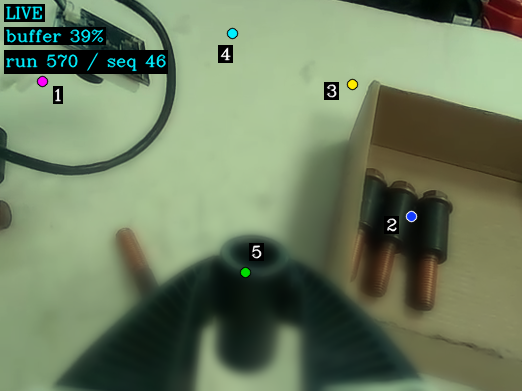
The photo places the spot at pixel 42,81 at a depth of 31.2 centimetres.
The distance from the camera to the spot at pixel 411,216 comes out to 25.0 centimetres.
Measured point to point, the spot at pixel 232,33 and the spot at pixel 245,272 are 30.1 centimetres apart.
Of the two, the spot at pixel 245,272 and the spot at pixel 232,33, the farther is the spot at pixel 232,33.
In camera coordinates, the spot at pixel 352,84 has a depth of 34.4 centimetres.
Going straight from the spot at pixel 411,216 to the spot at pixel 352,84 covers 13.8 centimetres.
